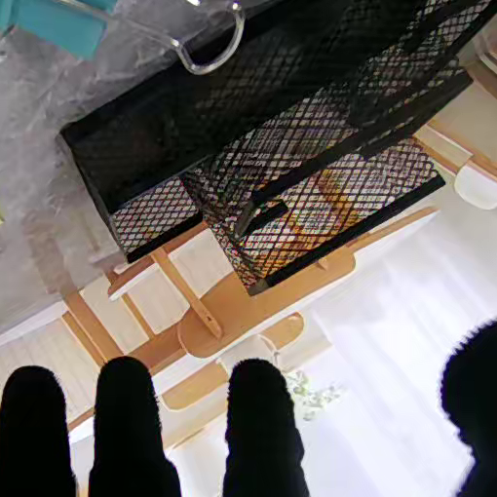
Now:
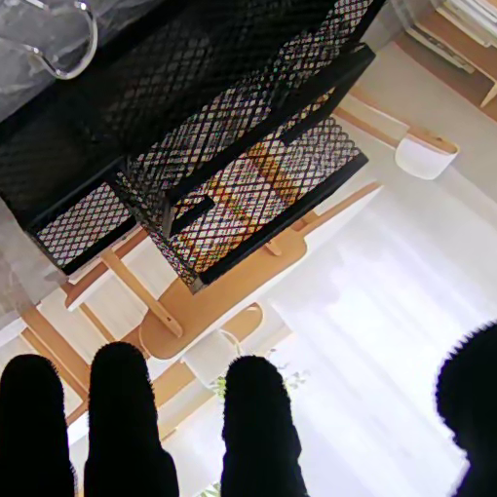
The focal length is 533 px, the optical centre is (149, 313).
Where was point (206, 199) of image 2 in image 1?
[279, 204]
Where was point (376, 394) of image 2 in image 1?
[410, 417]
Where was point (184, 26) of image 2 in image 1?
[286, 33]
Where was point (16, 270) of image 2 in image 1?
[70, 254]
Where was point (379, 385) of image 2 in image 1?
[414, 408]
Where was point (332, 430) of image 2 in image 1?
[360, 445]
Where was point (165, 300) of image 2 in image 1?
[207, 300]
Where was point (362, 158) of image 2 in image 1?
[439, 180]
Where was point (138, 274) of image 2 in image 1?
[184, 271]
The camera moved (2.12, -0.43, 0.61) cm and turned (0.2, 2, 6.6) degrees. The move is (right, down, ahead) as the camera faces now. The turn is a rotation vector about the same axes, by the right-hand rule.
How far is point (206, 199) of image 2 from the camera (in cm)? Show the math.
Match in image 1: (279, 204)
Lens distortion: small
Without the rotation = (279, 204) rotated by (-0.2, -2, -6.6) degrees = (246, 194)
Parallax in x = 246 - 206 = 40 px
Pixels from centre = 246 - 149 = 97 px
Depth = (focal length * move right - pixels from centre * move ahead) / parallax = (533 * 2.12 - 97 * 0.61) / 40 = (1129.96 - 59.17) / 40 = 1070.79 / 40 = 26.8 cm
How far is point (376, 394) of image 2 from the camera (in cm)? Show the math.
Match in image 1: (410, 417)
Lens distortion: small
Without the rotation = (410, 417) rotated by (-0.2, -2, -6.6) degrees = (398, 388)
Parallax in x = 398 - 376 = 22 px
Pixels from centre = 398 - 149 = 249 px
Depth = (focal length * move right - pixels from centre * move ahead) / parallax = (533 * 2.12 - 249 * 0.61) / 22 = (1129.96 - 151.89) / 22 = 978.07 / 22 = 44.5 cm
